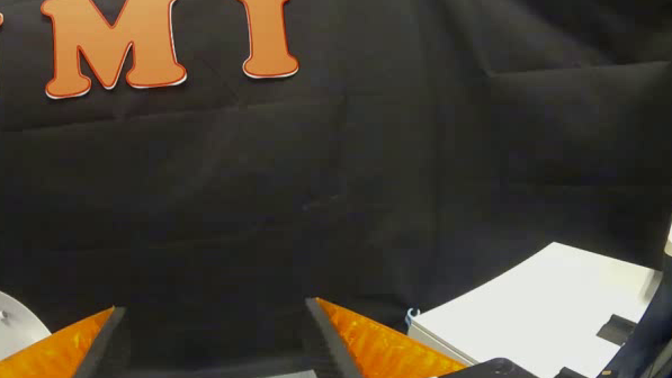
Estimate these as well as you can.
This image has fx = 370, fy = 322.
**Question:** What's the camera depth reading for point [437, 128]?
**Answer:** The depth is 1.305 metres.

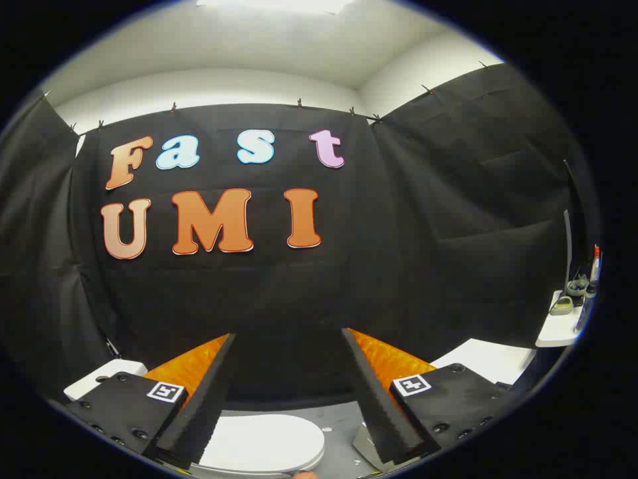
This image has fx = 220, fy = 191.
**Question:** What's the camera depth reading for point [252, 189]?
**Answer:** The depth is 1.039 metres.

